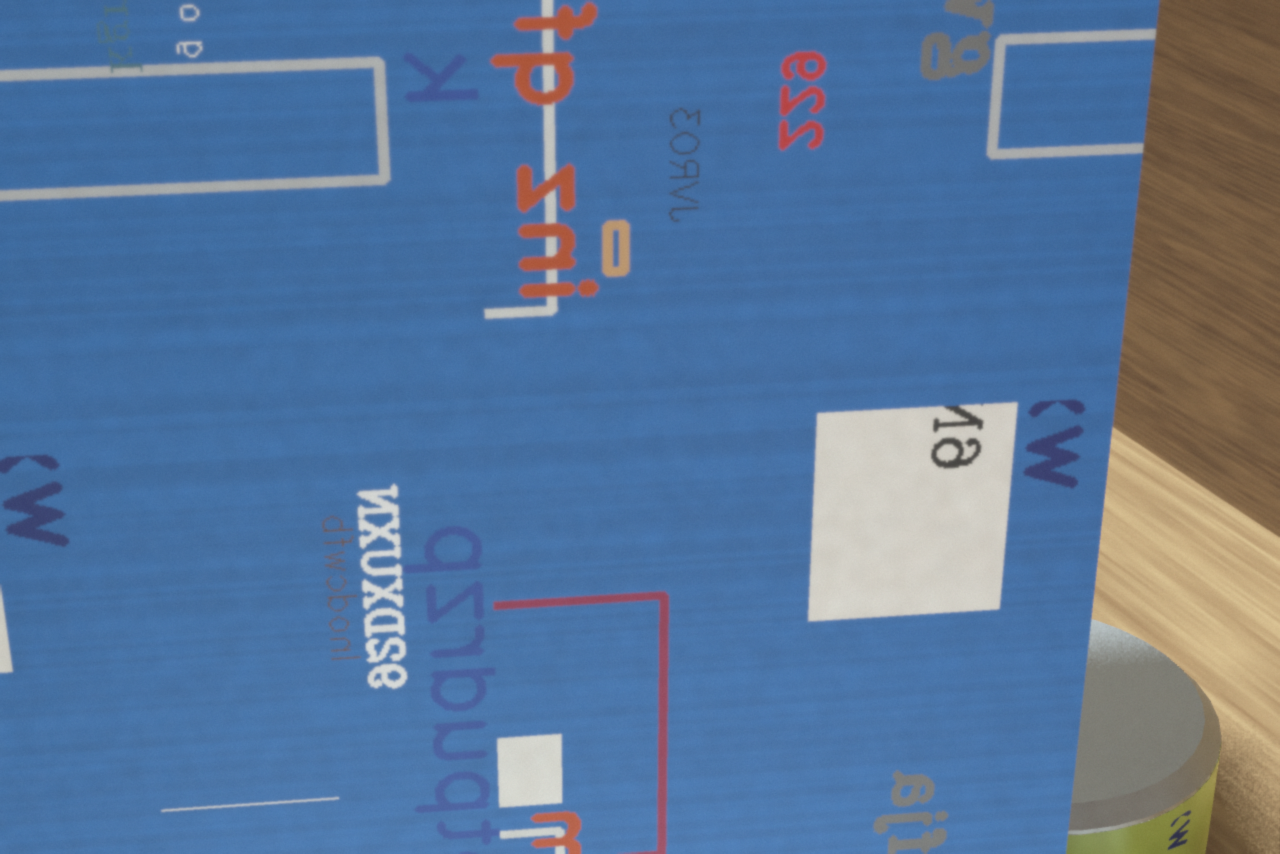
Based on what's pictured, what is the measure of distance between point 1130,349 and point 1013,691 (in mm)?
1954

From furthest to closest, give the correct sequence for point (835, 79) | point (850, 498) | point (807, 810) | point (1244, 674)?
1. point (1244, 674)
2. point (807, 810)
3. point (850, 498)
4. point (835, 79)

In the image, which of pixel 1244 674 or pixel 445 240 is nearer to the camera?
pixel 445 240

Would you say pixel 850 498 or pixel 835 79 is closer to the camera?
pixel 835 79

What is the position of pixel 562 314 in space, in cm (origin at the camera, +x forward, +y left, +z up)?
(35.3, 1.2, 1.7)

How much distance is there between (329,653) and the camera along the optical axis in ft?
1.234

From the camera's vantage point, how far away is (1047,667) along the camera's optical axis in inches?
15.54

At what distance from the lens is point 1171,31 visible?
10.457 ft

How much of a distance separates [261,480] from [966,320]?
11.1 cm

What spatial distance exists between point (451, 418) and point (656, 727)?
0.223 feet

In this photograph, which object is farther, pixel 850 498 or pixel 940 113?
pixel 850 498

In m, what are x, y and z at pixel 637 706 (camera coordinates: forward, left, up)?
(0.388, 0.000, -0.046)

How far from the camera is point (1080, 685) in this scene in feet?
1.303

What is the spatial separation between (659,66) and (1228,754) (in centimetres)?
29.2

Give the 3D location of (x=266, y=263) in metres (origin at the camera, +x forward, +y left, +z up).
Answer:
(0.344, 0.055, 0.024)

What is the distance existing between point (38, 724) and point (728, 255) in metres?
0.134

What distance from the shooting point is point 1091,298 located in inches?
14.30

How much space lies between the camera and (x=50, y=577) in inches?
14.31

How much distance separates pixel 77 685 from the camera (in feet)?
1.224

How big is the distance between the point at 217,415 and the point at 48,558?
36 millimetres

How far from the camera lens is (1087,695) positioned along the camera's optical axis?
519 millimetres

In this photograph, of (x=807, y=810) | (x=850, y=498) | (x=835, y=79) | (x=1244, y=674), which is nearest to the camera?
(x=835, y=79)

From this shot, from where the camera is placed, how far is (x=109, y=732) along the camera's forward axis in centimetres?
37.8
